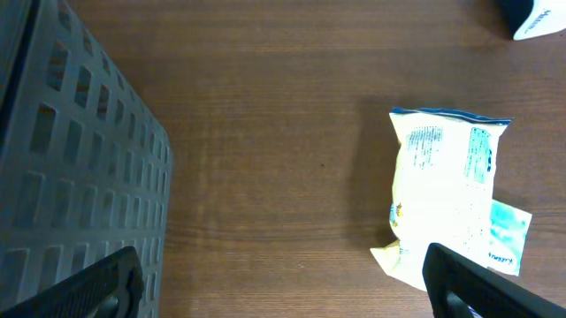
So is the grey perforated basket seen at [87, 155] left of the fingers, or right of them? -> left
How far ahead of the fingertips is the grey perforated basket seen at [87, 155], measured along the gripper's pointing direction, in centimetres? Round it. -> 10
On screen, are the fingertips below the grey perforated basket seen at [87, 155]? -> yes
